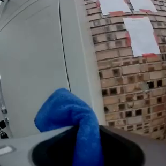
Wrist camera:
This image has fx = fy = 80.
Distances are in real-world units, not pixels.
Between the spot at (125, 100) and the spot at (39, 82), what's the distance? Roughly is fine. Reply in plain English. My estimate is 0.53 m.
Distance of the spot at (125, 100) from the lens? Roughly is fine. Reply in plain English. 0.50 m.
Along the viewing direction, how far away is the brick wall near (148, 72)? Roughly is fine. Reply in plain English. The depth is 0.45 m.
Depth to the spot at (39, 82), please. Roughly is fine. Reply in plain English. It's roughly 0.14 m from the lens.
